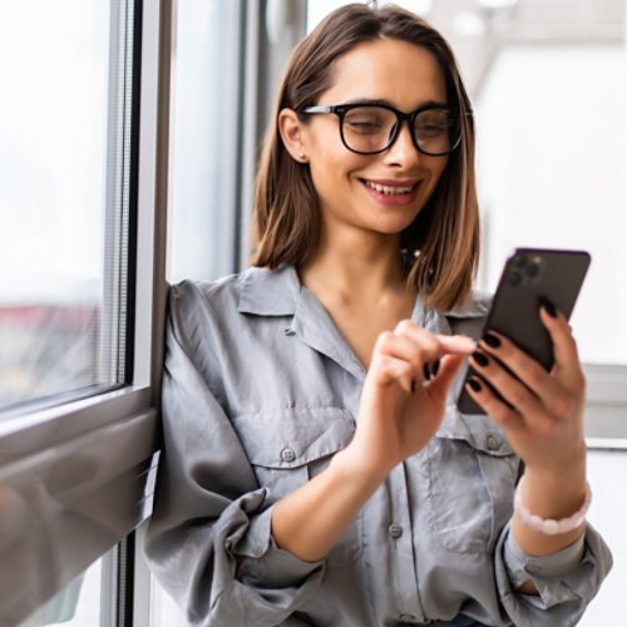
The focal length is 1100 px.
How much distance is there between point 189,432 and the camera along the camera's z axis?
1.31m

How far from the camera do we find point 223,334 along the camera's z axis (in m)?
1.40

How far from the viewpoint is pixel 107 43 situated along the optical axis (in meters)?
1.31

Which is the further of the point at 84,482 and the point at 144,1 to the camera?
the point at 144,1

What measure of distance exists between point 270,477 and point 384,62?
1.76 ft

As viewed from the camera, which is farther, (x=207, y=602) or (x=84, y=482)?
(x=207, y=602)

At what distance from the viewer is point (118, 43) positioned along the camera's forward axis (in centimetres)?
134

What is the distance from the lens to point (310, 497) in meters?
1.18

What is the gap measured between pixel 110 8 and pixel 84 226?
279 mm

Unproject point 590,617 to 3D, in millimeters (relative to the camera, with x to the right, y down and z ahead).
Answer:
(576, 633, 2282)

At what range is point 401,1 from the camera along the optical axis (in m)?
2.30

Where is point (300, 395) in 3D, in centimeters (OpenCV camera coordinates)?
(-2, 10, 137)

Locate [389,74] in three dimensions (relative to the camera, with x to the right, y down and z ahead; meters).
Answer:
(0.10, -0.30, 1.37)

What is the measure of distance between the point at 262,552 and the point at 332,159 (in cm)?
49

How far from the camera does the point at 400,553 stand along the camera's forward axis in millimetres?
1326

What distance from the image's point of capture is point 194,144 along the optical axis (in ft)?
6.64

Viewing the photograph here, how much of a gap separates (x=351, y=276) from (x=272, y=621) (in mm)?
476

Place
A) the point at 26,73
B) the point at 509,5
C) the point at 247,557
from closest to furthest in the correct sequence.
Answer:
the point at 26,73 < the point at 247,557 < the point at 509,5

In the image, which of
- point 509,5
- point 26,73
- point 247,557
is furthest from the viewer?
point 509,5

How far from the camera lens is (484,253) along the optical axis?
2.35 m

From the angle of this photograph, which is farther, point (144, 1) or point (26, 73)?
point (144, 1)

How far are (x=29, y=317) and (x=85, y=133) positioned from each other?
28cm

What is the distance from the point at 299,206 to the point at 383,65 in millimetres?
223
